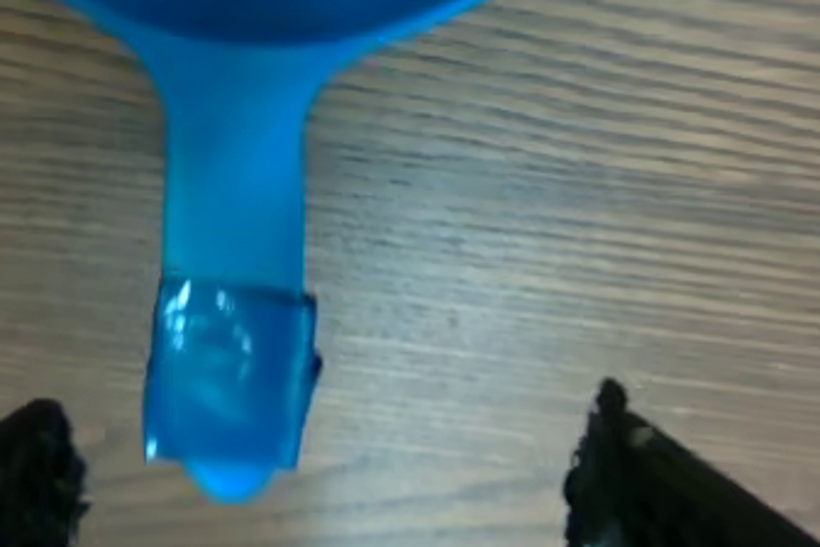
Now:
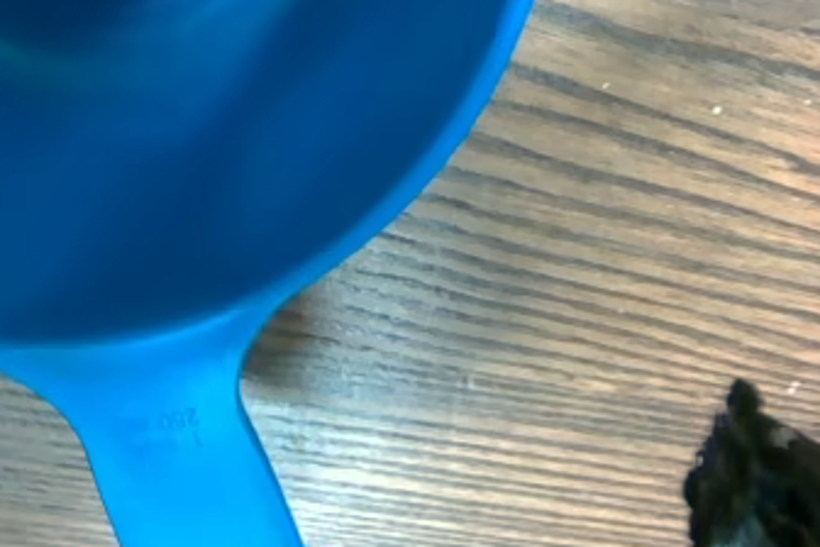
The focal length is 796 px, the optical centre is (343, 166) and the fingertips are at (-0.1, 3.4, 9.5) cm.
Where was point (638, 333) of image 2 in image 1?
[773, 120]
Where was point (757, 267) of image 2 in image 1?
out of view
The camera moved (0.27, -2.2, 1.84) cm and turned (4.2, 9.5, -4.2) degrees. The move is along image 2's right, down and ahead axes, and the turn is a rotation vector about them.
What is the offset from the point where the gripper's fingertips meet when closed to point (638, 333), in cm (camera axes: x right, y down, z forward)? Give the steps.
Match in image 1: (773, 120)
Lens distortion: small
Without the rotation = (773, 120) rotated by (-4.2, -9.5, 4.2) degrees = (615, 204)
Parallax in y = 204 - 333 = -129 px
Pixels from centre = 204 - 166 = 38 px
Depth = (focal length * move down - pixels from centre * move ahead) / parallax = (796 * (-2.2) - 38 * 1.84) / (-129) = (-1751.2 - 69.92) / (-129) = -1821.12 / (-129) = 14.1 cm
Right of the camera = (x - centre x) * depth / focal length = (638 - 343) * 14.1 / 796 = 5.2 cm
Down from the camera = (y - centre y) * depth / focal length = (333 - 166) * 14.1 / 796 = 3.0 cm
Offset = (right, down, depth) - fingertips = (5.2, 3.0, 14.1) - (-0.1, 3.4, 9.5) = (5.3, -0.4, 4.6) cm
Would the fingertips close on that exact spot? no
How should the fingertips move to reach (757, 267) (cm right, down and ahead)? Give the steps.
Match in image 1: out of view, so can't triangulate
Depth by eye ≈ 13.6 cm
Right of the camera = (x - centre x) * depth / focal length = (757 - 343) * 13.6 / 796 = 7.1 cm
Down from the camera = (y - centre y) * depth / focal length = (267 - 166) * 13.6 / 796 = 1.7 cm
Offset = (right, down, depth) - fingertips = (7.1, 1.7, 13.6) - (-0.1, 3.4, 9.5) = (7.2, -1.7, 4.1) cm
Would the fingertips close on that exact spot? no
